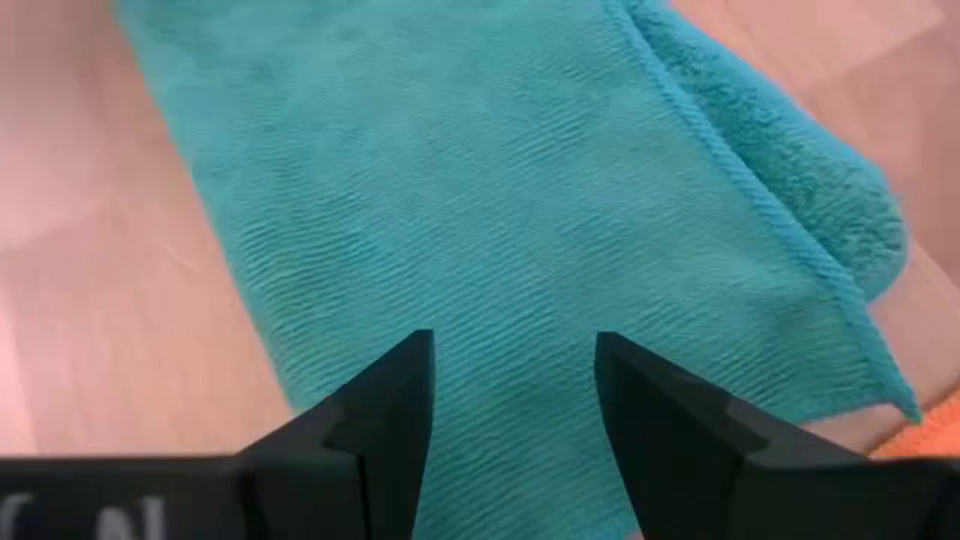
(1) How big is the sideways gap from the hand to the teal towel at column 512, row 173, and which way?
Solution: 0.2cm to the left
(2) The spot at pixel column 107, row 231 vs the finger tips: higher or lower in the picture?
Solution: higher
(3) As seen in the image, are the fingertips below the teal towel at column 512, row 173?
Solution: yes
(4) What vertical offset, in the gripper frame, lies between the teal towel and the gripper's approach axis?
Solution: 3.4cm up
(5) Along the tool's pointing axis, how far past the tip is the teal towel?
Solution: 3.8cm
